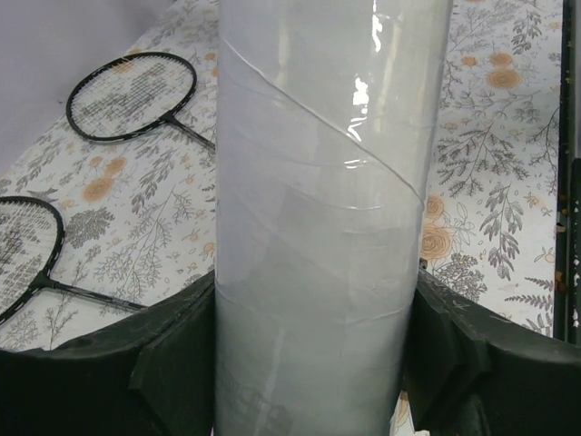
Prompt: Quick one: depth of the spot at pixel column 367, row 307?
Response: 0.092m, roughly.

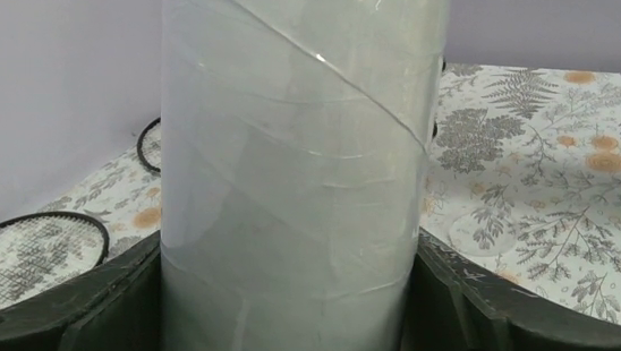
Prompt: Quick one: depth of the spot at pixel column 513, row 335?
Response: 0.068m, roughly.

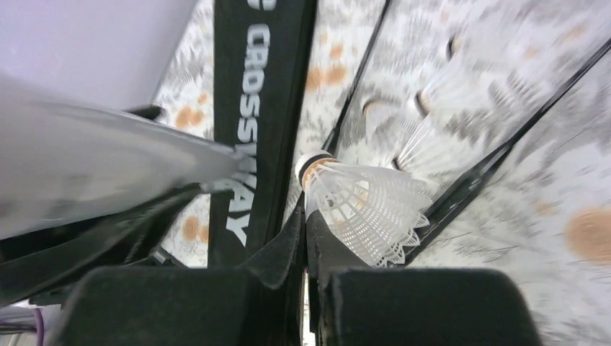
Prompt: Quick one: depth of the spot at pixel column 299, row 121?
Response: 0.449m, roughly.

